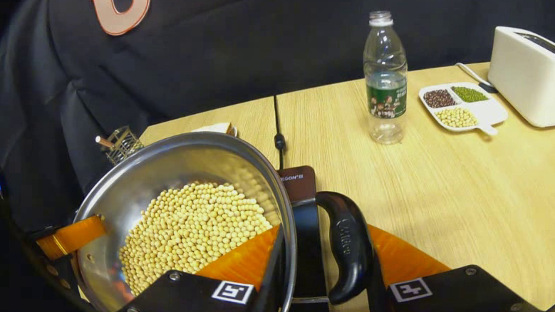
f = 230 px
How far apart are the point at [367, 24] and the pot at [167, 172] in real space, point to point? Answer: 21.5 in
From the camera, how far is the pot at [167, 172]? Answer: 9.3 in
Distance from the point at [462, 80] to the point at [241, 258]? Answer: 22.0 in
